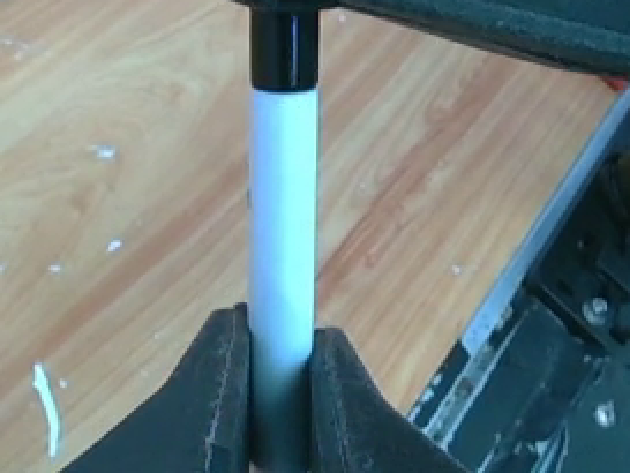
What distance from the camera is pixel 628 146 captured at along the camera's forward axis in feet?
1.686

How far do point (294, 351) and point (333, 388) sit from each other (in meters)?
0.019

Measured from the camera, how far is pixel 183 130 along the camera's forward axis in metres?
0.398

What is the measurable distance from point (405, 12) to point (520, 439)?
1.083 ft

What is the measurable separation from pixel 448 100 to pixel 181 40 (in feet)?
0.485

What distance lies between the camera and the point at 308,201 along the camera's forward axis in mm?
122

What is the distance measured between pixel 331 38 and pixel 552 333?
0.605ft

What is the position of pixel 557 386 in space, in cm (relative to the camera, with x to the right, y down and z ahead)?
(11.3, 7.0, 42.7)

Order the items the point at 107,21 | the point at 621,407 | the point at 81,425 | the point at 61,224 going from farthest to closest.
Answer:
the point at 621,407 > the point at 107,21 > the point at 61,224 > the point at 81,425

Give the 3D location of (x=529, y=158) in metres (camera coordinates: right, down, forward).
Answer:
(0.115, -0.042, 0.488)

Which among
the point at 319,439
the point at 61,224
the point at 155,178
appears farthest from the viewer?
the point at 155,178

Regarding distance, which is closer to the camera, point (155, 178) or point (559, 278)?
point (155, 178)

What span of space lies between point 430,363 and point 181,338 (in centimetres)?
11.5

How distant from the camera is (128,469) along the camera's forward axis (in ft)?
0.276

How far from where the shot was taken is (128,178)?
37.5 cm

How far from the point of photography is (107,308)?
34.7 centimetres

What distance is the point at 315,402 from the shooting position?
116mm

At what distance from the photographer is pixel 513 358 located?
16.68 inches

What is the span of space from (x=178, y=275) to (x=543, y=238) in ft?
0.653

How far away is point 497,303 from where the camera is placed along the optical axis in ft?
1.427

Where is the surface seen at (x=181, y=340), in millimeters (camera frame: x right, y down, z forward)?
(-53, 41, 354)

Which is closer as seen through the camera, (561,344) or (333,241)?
(333,241)

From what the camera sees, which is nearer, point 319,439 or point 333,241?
point 319,439
